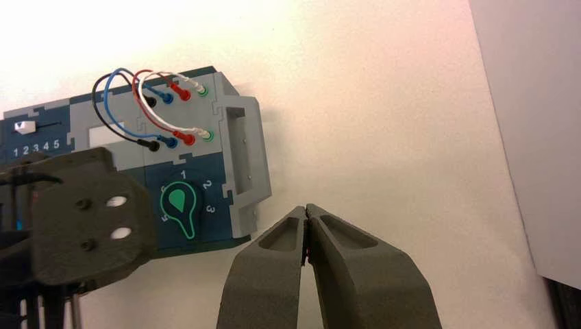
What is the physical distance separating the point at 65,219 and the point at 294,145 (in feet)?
1.026

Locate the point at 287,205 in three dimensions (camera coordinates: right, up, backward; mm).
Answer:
(2, -56, -410)

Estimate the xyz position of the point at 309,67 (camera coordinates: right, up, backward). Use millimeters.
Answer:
(35, 147, -434)

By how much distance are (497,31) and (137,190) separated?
0.440 metres

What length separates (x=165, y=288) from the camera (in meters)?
0.418

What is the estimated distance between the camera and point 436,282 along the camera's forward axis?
1.213 feet

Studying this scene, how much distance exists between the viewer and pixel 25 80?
50.5cm

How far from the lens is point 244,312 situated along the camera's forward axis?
2.73 inches

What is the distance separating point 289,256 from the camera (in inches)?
3.31

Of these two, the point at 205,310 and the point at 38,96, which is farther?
the point at 38,96

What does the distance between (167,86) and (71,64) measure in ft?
0.879

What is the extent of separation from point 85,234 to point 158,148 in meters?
0.234

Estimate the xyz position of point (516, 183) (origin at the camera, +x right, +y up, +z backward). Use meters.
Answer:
(0.291, -0.022, -0.364)

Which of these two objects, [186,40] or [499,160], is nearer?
[499,160]

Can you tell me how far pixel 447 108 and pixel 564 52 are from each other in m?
0.133

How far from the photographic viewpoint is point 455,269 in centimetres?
36.9

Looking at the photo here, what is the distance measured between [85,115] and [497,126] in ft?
1.783

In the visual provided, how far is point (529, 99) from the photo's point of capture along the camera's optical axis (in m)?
0.324

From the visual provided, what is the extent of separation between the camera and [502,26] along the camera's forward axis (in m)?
0.350

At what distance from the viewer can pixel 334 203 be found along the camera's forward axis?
0.401 meters

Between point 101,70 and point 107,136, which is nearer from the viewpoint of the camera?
point 107,136
